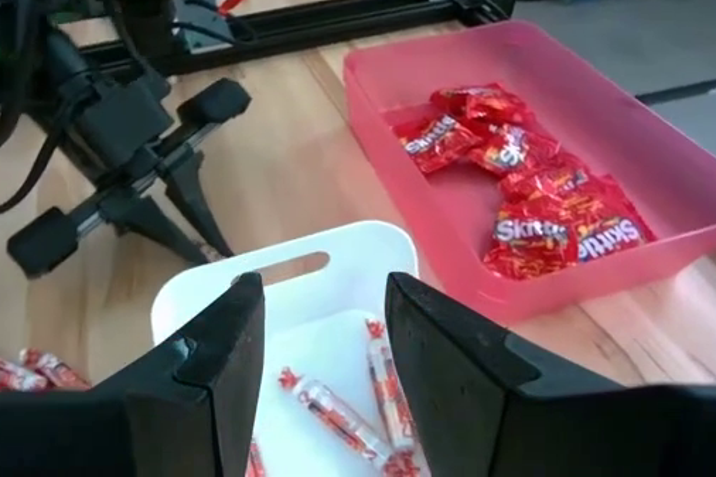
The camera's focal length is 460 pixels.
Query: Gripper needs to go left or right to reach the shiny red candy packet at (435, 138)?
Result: Should be right.
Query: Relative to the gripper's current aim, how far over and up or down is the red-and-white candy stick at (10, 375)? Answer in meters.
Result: 0.181m to the left and 0.129m down.
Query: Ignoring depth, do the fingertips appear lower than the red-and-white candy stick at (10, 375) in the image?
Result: No.
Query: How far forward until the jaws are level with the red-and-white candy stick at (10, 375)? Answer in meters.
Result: 0.128m forward.
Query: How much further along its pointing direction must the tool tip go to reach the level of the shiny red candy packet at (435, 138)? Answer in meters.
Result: Roughly 0.300m.
